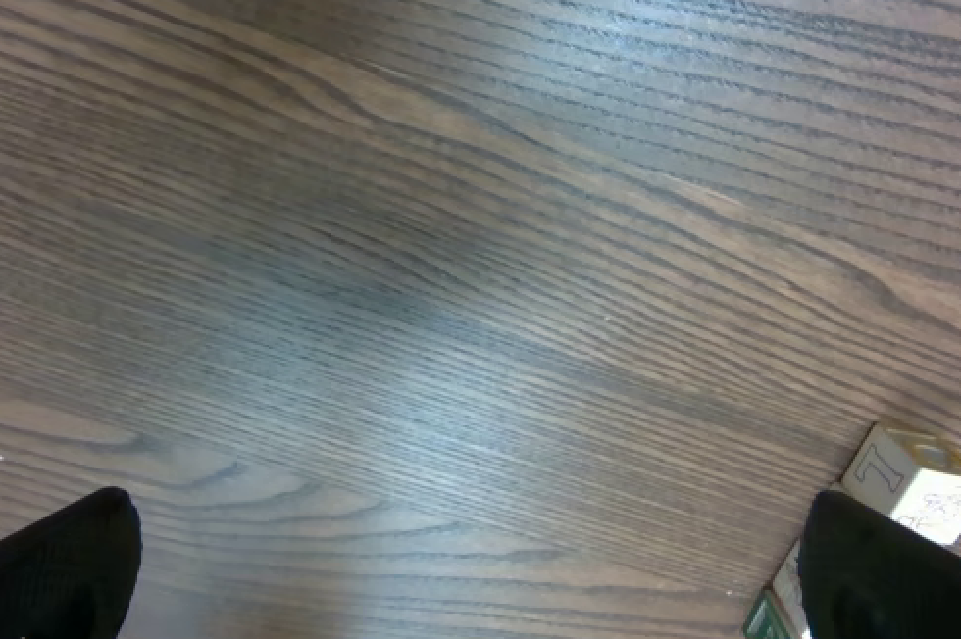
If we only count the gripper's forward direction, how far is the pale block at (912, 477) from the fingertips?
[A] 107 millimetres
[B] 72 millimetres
[A] 107 millimetres
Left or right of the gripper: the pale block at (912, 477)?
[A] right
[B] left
[A] right
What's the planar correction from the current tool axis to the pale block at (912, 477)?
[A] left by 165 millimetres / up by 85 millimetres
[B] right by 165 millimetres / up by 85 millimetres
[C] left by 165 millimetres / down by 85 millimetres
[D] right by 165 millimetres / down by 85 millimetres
[D] right by 165 millimetres / down by 85 millimetres
